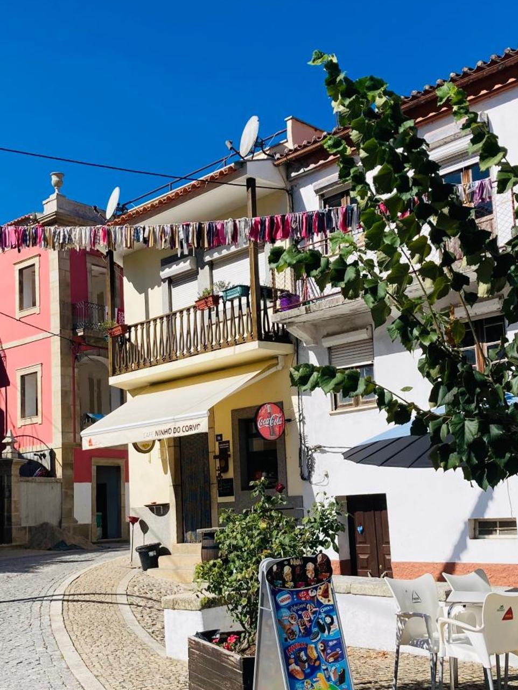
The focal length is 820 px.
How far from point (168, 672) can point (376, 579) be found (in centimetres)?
243

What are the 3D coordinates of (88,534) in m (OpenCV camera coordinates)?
(-6.02, 6.68, 28.35)

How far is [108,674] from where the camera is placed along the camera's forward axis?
7984 millimetres

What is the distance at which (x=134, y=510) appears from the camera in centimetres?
1900

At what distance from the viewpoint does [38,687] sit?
739 cm

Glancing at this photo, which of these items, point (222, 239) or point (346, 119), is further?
point (222, 239)

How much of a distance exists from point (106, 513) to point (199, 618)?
22.6 m

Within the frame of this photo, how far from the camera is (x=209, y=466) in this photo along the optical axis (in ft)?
57.8

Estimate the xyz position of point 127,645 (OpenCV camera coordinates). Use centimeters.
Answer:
(-157, 358, 950)

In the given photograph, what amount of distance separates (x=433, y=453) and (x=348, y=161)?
1.82 metres

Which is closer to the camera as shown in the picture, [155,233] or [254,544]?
[254,544]

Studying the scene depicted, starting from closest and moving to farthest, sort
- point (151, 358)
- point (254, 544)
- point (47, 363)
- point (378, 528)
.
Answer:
point (254, 544) < point (378, 528) < point (151, 358) < point (47, 363)

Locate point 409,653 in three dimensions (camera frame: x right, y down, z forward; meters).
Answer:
(1.49, 3.06, 7.99)

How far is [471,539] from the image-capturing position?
12605mm

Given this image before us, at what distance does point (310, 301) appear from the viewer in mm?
14763

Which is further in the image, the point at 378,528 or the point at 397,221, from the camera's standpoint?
the point at 378,528

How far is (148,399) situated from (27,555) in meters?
7.89

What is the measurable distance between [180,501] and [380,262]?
14073 mm

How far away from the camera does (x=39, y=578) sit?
652 inches

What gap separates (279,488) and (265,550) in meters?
9.18

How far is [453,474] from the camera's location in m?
12.5

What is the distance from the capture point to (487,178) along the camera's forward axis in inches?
466

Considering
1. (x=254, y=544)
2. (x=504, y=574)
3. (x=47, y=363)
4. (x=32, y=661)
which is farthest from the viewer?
(x=47, y=363)
